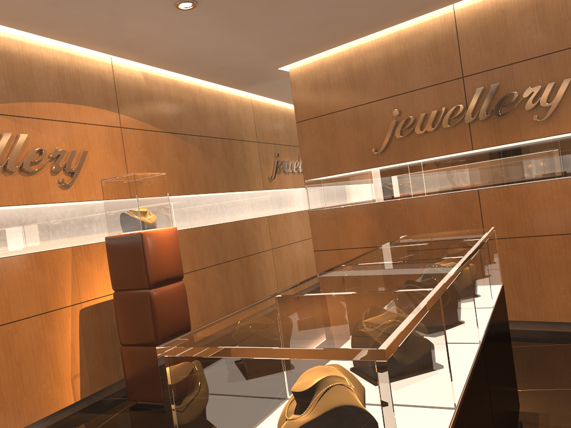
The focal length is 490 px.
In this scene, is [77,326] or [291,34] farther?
[291,34]

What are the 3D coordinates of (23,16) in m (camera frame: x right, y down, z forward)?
(-2.07, -1.56, 3.91)

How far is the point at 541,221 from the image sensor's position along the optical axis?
4698 millimetres

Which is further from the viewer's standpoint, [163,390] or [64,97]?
[64,97]

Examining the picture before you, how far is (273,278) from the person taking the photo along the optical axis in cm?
756

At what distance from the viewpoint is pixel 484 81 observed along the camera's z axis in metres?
4.89

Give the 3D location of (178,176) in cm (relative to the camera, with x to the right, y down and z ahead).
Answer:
(-127, -45, 587)

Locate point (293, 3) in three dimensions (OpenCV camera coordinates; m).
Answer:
(0.07, -1.86, 4.37)

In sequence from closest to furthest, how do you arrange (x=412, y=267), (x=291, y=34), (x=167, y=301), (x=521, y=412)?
(x=412, y=267), (x=521, y=412), (x=167, y=301), (x=291, y=34)

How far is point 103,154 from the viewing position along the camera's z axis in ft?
16.1

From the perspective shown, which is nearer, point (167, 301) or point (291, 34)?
point (167, 301)

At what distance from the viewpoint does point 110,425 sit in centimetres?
395

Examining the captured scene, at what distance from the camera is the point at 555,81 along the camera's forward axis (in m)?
4.52

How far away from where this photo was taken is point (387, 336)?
3.48ft

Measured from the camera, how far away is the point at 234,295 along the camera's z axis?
6600 mm

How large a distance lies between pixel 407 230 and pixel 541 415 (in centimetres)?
265

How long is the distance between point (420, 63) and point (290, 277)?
13.3ft

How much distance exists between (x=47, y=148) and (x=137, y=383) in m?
2.20

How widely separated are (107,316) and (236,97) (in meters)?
3.80

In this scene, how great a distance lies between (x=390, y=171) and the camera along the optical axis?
5.61m

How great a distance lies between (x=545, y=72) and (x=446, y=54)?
0.97 m

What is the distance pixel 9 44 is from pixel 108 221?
1.69 m

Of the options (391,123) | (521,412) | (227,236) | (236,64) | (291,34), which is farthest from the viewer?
(227,236)
